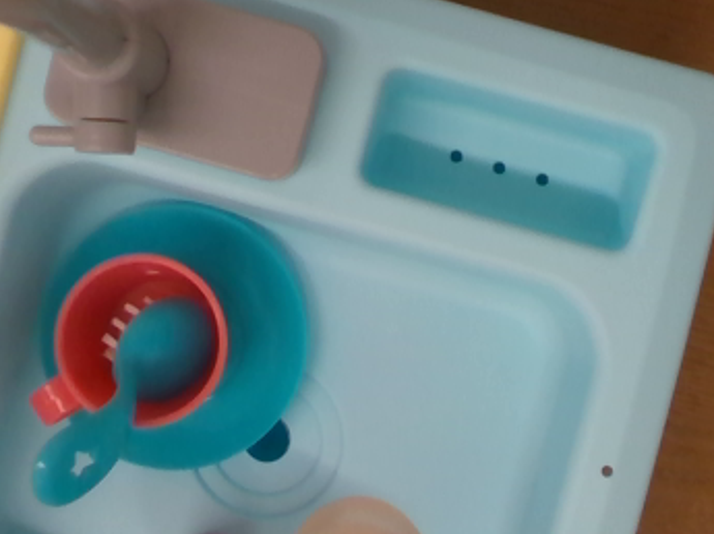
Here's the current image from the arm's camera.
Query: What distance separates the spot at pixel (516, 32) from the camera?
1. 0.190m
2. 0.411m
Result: 2. 0.411m
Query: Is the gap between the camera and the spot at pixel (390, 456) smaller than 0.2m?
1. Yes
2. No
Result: 2. No
